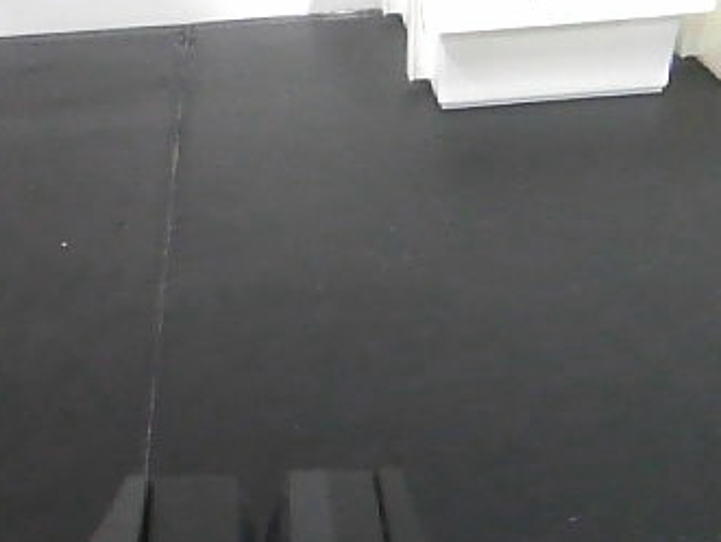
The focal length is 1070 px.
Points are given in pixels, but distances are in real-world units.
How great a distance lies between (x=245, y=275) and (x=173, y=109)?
0.206 metres

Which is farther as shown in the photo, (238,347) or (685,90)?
(685,90)

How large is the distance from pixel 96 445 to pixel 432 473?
0.386 feet

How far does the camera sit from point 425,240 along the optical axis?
497 millimetres

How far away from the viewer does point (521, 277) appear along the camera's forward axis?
0.466 m

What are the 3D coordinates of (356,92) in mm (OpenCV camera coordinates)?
(-3, -109, 658)

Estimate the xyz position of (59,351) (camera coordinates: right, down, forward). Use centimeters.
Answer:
(-12.1, 3.2, 42.4)

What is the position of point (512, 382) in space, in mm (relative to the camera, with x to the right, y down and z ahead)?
(56, 41, 403)

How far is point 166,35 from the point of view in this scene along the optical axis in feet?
2.511

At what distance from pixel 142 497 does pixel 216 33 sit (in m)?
0.692

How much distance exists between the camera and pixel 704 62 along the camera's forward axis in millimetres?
662

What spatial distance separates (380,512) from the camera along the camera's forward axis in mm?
104

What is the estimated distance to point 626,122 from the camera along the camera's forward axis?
0.603m

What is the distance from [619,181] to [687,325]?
127 millimetres

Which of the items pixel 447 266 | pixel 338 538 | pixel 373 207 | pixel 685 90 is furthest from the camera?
pixel 685 90

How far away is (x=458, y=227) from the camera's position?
1.663 ft

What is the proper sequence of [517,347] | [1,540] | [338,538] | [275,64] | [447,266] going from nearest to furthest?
1. [338,538]
2. [1,540]
3. [517,347]
4. [447,266]
5. [275,64]

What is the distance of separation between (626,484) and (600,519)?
0.019 metres

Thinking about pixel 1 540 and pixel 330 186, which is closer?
pixel 1 540

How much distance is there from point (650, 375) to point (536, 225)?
0.120 m

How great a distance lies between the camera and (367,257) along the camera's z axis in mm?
485

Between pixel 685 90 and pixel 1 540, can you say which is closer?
pixel 1 540

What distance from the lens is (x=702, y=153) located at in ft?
1.861
